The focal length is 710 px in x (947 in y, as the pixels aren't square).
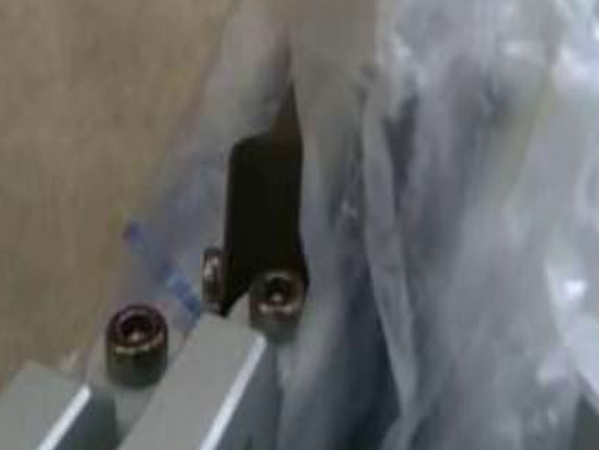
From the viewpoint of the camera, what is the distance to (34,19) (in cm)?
52.5

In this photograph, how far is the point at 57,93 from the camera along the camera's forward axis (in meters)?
0.510

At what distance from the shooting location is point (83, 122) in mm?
511

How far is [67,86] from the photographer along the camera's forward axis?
51.7 cm

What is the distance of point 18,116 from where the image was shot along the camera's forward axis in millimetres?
492

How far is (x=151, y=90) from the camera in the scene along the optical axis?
54.5 cm

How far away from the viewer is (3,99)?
491 millimetres

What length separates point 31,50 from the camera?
51.3cm

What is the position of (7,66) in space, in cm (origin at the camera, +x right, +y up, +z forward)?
(-21.3, 8.7, 50.2)

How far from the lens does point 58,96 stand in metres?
0.510
